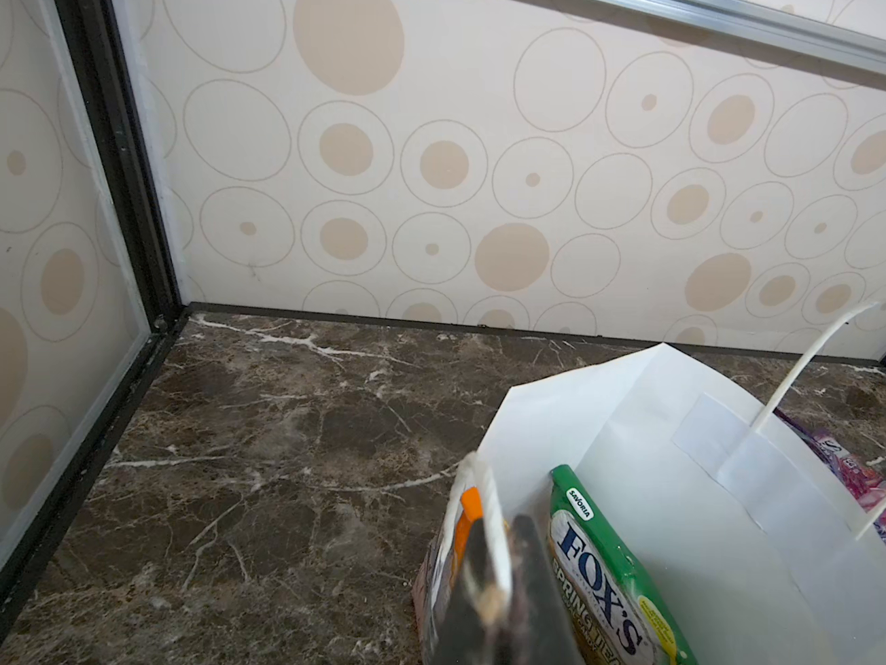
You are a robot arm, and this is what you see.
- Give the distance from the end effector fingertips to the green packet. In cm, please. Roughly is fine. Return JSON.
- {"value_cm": 21}
